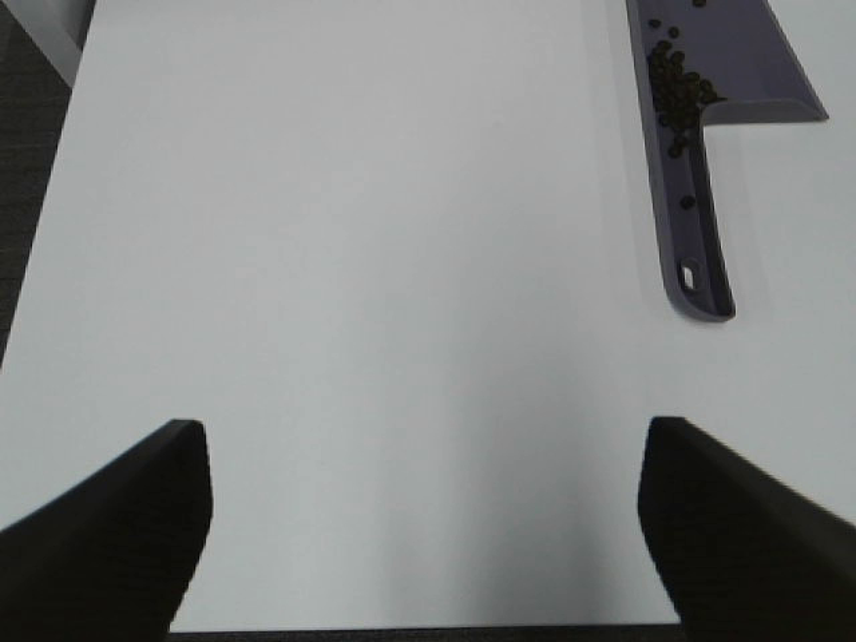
How far is it, along the gripper's heading, from the fingertips to the dustpan @ (697, 146)? (Unit: inches) 12 in
Before grasping the dustpan @ (697, 146), what lateral and vertical alignment move is needed? (Unit: inches) 7 in right; 0 in up
How far ahead, along the approach direction, is the coffee bean @ (680, 87) from the gripper fingers? (Unit: inches) 14 in
